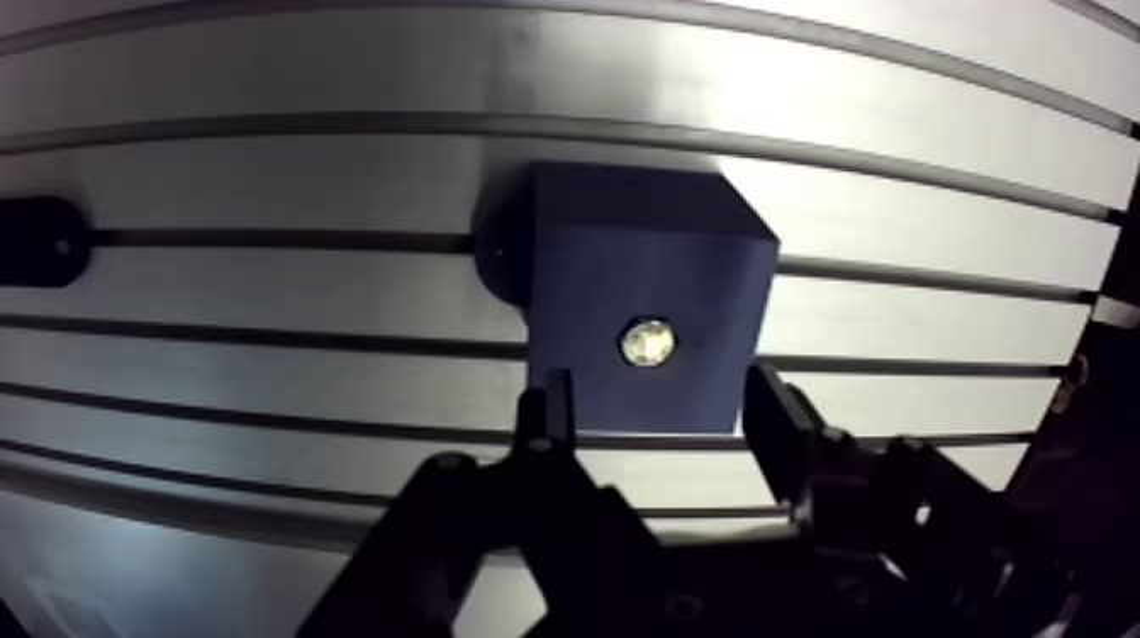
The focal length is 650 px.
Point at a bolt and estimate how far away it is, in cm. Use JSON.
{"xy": [648, 343], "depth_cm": 20.2}
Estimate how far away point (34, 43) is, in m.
0.210
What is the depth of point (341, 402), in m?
0.302
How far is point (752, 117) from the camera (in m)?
0.235
